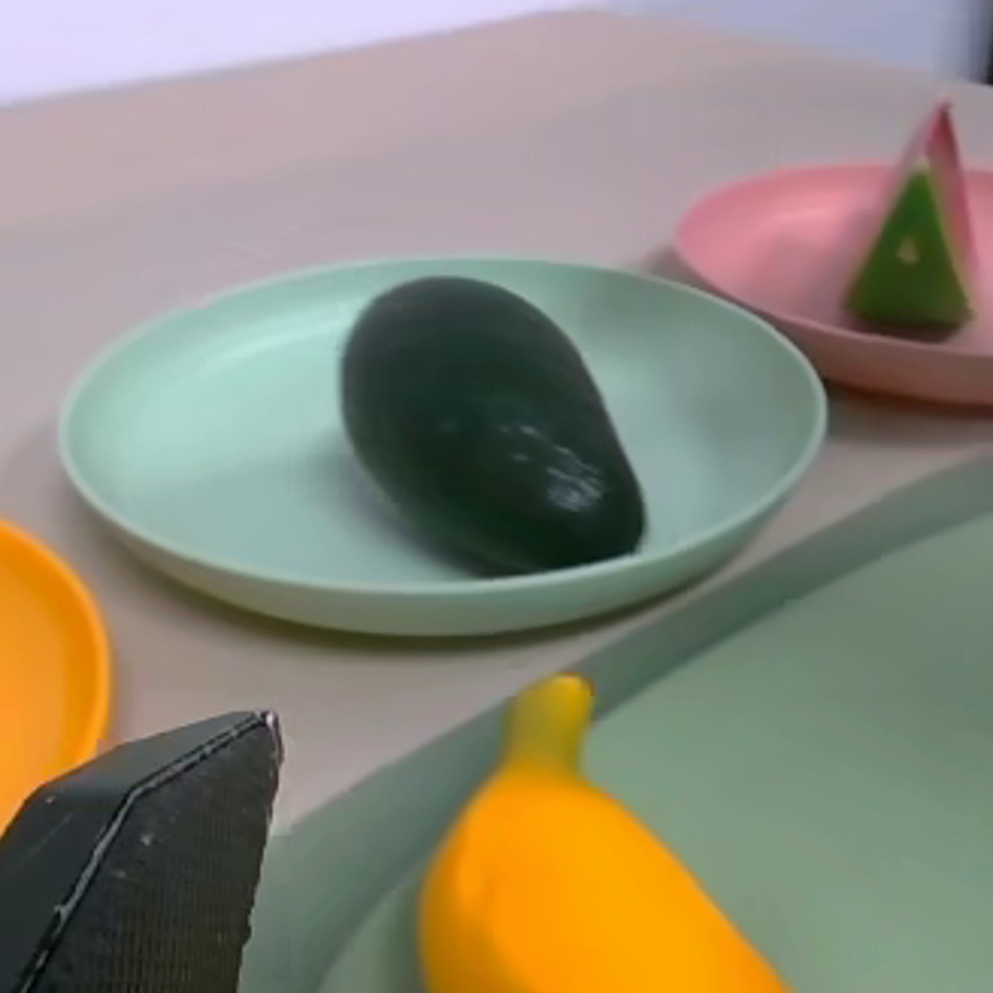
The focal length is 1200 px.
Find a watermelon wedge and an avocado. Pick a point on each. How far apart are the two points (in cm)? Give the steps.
Watermelon wedge: pixel (915, 270), depth ≈ 35.7 cm
Avocado: pixel (482, 437), depth ≈ 26.2 cm
Gap across the image ≈ 13.9 cm
Depth gap = 35.7 - 26.2 = 9.5 cm
Distance = √(gap across the image² + depth gap²) = √(13.9² + 9.5²) = 16.8 cm
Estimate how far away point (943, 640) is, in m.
0.250
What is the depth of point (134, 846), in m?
0.072
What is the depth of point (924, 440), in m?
0.325
